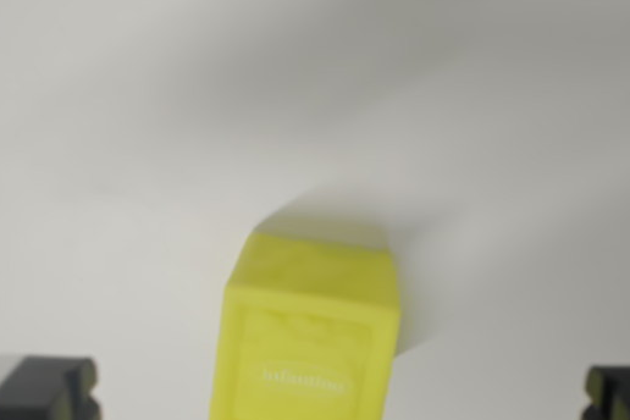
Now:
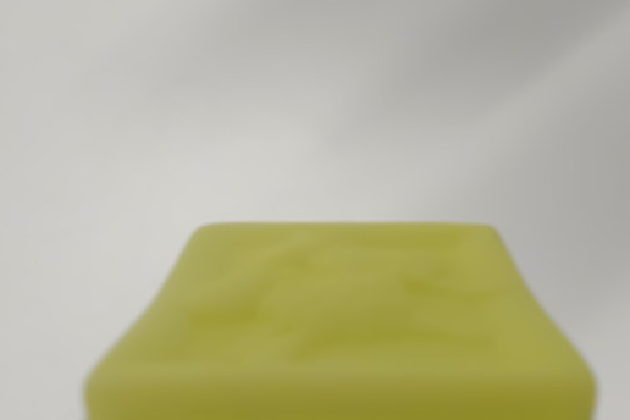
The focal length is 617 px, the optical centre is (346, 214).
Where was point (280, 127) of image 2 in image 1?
[224, 263]
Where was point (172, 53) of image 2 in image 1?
[96, 152]
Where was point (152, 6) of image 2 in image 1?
[76, 91]
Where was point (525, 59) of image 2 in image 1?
[545, 230]
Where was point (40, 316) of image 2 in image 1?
out of view
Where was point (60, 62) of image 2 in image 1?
out of view
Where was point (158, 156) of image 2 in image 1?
[60, 275]
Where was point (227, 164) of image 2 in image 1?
[149, 297]
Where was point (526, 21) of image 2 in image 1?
[554, 185]
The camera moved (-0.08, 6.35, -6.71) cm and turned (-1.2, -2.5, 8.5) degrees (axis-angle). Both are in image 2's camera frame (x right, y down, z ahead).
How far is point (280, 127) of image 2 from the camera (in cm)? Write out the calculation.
Match in image 1: (224, 263)
Lens distortion: small
Without the rotation = (224, 263) rotated by (1.2, 2.5, -8.5) degrees = (259, 265)
Parallax in y = 265 - 127 = 138 px
Pixels from centre = 265 - 214 = 51 px
Depth = (focal length × move down - pixels from centre × move ahead) / parallax = (617 × 6.35 - 51 × (-6.71)) / 138 = (3917.95 - (-342.21)) / 138 = 4260.16 / 138 = 30.9 cm
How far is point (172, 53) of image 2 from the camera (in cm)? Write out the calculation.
Match in image 1: (96, 152)
Lens distortion: small
Without the rotation = (96, 152) rotated by (1.2, 2.5, -8.5) degrees = (119, 175)
Parallax in y = 175 - 53 = 122 px
Pixels from centre = 175 - 214 = -39 px
Depth = (focal length × move down - pixels from centre × move ahead) / parallax = (617 × 6.35 - (-39) × (-6.71)) / 122 = (3917.95 - 261.69) / 122 = 3656.26 / 122 = 30.0 cm
